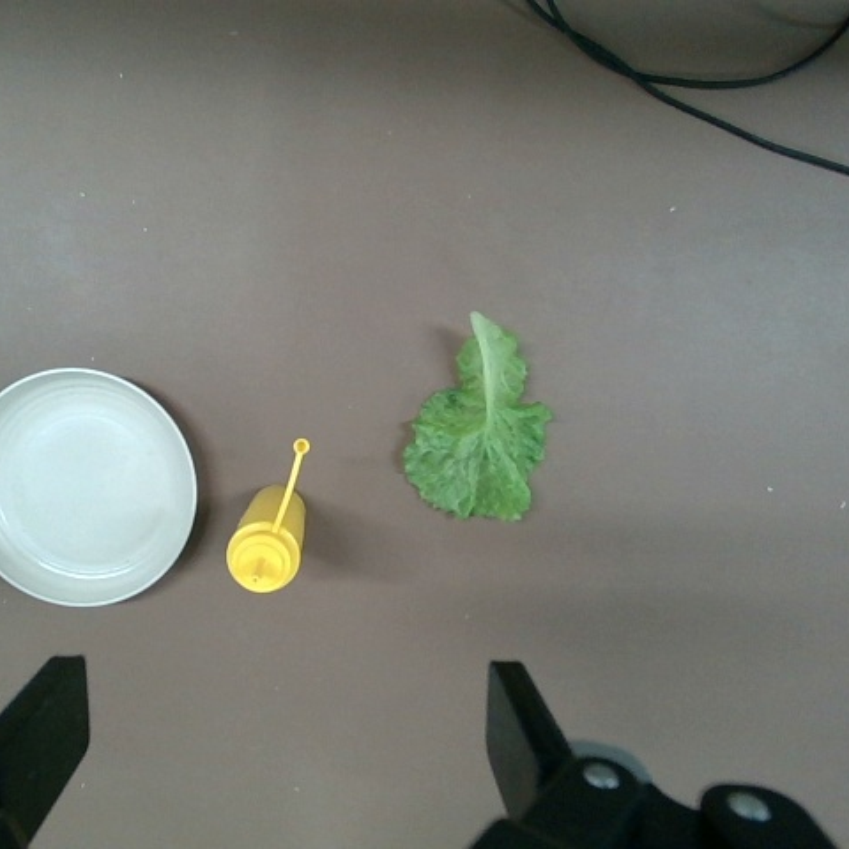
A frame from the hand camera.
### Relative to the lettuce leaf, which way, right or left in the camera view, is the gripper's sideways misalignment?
Left

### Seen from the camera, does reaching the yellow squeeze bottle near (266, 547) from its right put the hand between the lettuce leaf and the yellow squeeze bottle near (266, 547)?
Yes

